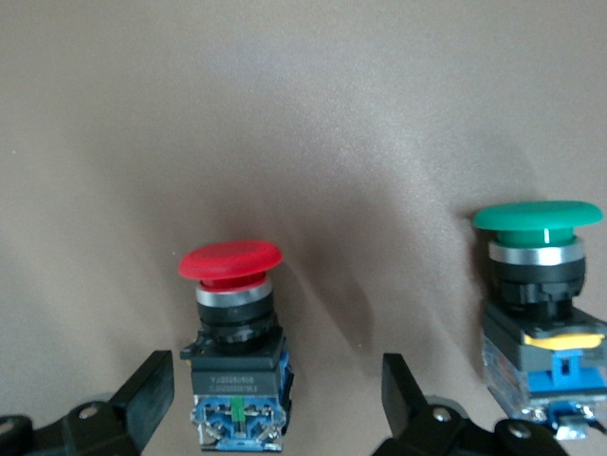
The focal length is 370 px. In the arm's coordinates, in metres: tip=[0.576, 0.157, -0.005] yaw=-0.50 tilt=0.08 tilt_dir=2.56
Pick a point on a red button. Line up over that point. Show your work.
Red button: pixel (226, 266)
Spot straight below the gripper: (281, 363)
Gap right in the picture ≈ -0.013 m
Gap up in the picture ≈ 0.051 m
Picture right, in the arm's axes = (cos(yaw), sin(yaw)) = (cos(-0.50), sin(-0.50)) = (0.878, -0.479)
Picture up, in the arm's axes = (-sin(yaw), cos(yaw)) = (0.479, 0.878)
Move = gap right · picture right + gap up · picture up = -0.013 · (0.878, -0.479) + 0.051 · (0.479, 0.878) = (0.013, 0.051) m
Target = tip + move = (0.576, 0.157) + (0.013, 0.051) = (0.589, 0.208) m
Length of the move = √(0.013² + 0.051²) = 0.053 m
Lined up before the move (within 0.02 m)? 0.053 ≥ 0.02, so no
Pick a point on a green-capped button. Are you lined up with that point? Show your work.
Green-capped button: pixel (529, 223)
Spot straight below the gripper: (281, 363)
Gap right in the picture ≈ 0.086 m
Gap up in the picture ≈ 0.065 m
Picture right, in the arm's axes = (cos(yaw), sin(yaw)) = (cos(-0.50), sin(-0.50)) = (0.878, -0.479)
Picture up, in the arm's axes = (-sin(yaw), cos(yaw)) = (0.479, 0.878)
Move = gap right · picture right + gap up · picture up = 0.086 · (0.878, -0.479) + 0.065 · (0.479, 0.878) = (0.107, 0.016) m
Target = tip + move = (0.576, 0.157) + (0.107, 0.016) = (0.683, 0.173) m
Length of the move = √(0.107² + 0.016²) = 0.108 m
Lined up (within 0.02 m)? 0.108 ≥ 0.02, so no
